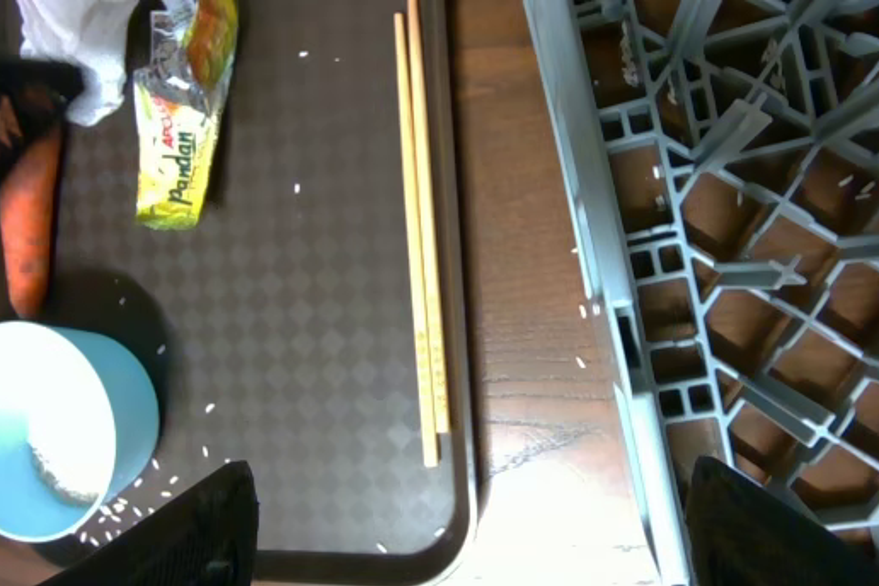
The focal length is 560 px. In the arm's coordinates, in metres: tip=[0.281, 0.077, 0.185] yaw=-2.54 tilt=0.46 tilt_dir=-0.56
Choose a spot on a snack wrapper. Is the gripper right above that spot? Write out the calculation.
Snack wrapper: at (181, 86)
Where the gripper would land: (552, 367)
Offset right in the picture ≈ -0.196 m
Offset up in the picture ≈ 0.149 m
Picture right, in the arm's axes = (cos(yaw), sin(yaw)) = (cos(-2.54), sin(-2.54)) = (-0.824, -0.566)
Picture up, in the arm's axes = (-sin(yaw), cos(yaw)) = (0.566, -0.824)
Move = offset right × picture right + offset up × picture up = -0.196 × (-0.824, -0.566) + 0.149 × (0.566, -0.824) = (0.246, -0.012) m
Target = tip + move = (0.281, 0.077) + (0.246, -0.012) = (0.527, 0.065) m
Length of the move = √(0.246² + (-0.012)²) = 0.246 m
Lined up (within 0.02 m)? 0.246 ≥ 0.02, so no
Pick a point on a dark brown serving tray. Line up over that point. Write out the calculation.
Dark brown serving tray: at (252, 304)
Where the gripper would land: (552, 367)
Offset right in the picture ≈ -0.170 m
Offset up in the picture ≈ 0.032 m
Picture right, in the arm's axes = (cos(yaw), sin(yaw)) = (cos(-2.54), sin(-2.54)) = (-0.824, -0.566)
Picture up, in the arm's axes = (-sin(yaw), cos(yaw)) = (0.566, -0.824)
Move = offset right × picture right + offset up × picture up = -0.170 × (-0.824, -0.566) + 0.032 × (0.566, -0.824) = (0.158, 0.070) m
Target = tip + move = (0.281, 0.077) + (0.158, 0.070) = (0.439, 0.147) m
Length of the move = √(0.158² + 0.070²) = 0.173 m
Lined up already (within 0.02 m)? 0.173 ≥ 0.02, so no
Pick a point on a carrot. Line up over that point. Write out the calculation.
Carrot: at (26, 195)
Where the gripper would land: (552, 367)
Offset right in the picture ≈ -0.305 m
Offset up in the picture ≈ 0.096 m
Picture right, in the arm's axes = (cos(yaw), sin(yaw)) = (cos(-2.54), sin(-2.54)) = (-0.824, -0.566)
Picture up, in the arm's axes = (-sin(yaw), cos(yaw)) = (0.566, -0.824)
Move = offset right × picture right + offset up × picture up = -0.305 × (-0.824, -0.566) + 0.096 × (0.566, -0.824) = (0.306, 0.094) m
Target = tip + move = (0.281, 0.077) + (0.306, 0.094) = (0.587, 0.171) m
Length of the move = √(0.306² + 0.094²) = 0.320 m
Lined up already (within 0.02 m)? 0.320 ≥ 0.02, so no
